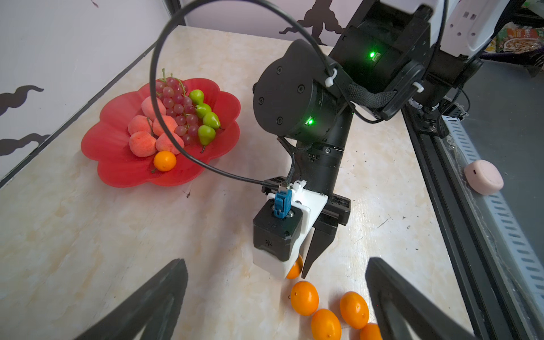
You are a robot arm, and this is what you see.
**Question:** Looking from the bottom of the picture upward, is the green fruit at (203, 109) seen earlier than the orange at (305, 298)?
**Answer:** No.

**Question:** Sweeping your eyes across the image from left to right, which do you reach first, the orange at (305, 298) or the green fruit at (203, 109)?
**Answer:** The green fruit.

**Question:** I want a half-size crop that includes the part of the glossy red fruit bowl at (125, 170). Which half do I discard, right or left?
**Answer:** Right.

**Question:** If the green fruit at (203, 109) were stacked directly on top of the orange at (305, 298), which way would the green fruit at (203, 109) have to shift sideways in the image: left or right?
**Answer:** Right.

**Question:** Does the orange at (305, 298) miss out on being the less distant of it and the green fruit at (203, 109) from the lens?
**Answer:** No.

